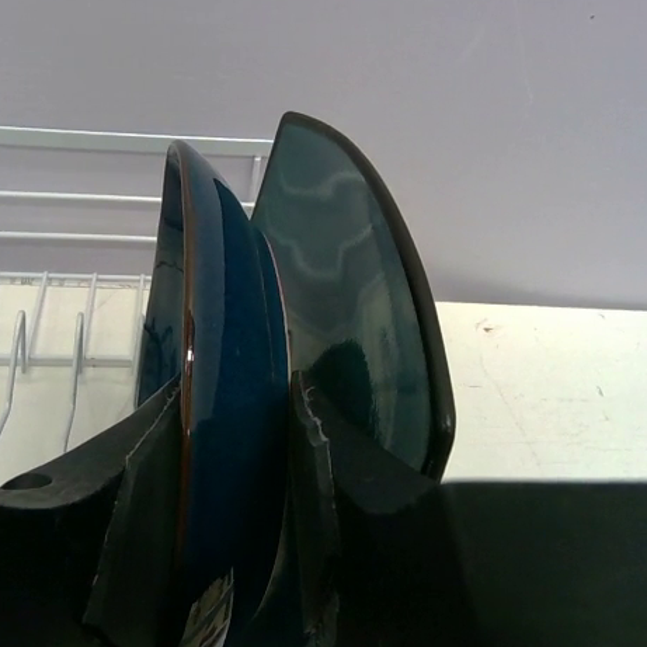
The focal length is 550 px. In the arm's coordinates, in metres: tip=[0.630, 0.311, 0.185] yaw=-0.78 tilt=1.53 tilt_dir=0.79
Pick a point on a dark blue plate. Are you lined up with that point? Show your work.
Dark blue plate: at (214, 329)
Where the gripper would land if it went straight down: (242, 385)
Offset right in the image: about -0.009 m
Offset up in the image: about -0.006 m, ignoring height (the point only appears above the landing spot because of the viewpoint)
Image right, in the arm's axes = (cos(yaw), sin(yaw)) = (cos(-0.78), sin(-0.78)) = (0.711, -0.703)
Image up, in the arm's axes = (-sin(yaw), cos(yaw)) = (0.703, 0.711)
Move = offset right * image right + offset up * image up = -0.009 * (0.711, -0.703) + (-0.006) * (0.703, 0.711) = (-0.011, 0.002) m
Target = tip + move = (0.630, 0.311) + (-0.011, 0.002) = (0.619, 0.313) m
Distance to move = sqrt((-0.011)^2 + 0.002^2) = 0.011 m
Lined up (within 0.02 m)? 0.011 < 0.02, so yes
